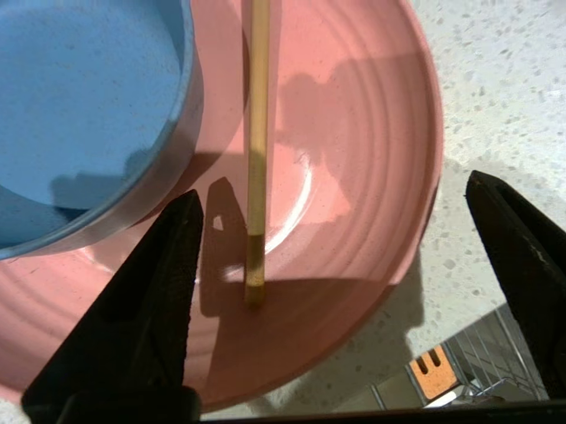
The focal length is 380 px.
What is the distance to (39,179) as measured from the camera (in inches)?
5.97

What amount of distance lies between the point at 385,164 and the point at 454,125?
0.05m

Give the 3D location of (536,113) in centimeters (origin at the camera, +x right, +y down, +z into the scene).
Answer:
(11.9, -4.7, 17.1)

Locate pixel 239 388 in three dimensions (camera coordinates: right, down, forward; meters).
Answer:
(-0.014, 0.054, 0.118)

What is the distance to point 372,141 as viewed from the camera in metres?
0.15

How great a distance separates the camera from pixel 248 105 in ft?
0.53

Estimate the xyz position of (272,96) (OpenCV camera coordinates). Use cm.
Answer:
(-0.5, -4.9, 16.0)

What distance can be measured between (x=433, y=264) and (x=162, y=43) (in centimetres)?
14.3

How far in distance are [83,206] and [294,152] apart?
0.09 metres

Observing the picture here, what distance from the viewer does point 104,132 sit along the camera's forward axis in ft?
0.50

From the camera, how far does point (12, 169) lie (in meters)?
0.15

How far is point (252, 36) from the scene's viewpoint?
15.3 cm

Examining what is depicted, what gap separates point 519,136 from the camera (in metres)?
0.17

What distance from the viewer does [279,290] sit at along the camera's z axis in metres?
0.15

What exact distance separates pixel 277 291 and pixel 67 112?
107mm

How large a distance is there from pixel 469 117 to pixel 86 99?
163 millimetres

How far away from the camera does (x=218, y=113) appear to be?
0.16 metres

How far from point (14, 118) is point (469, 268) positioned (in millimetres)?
194
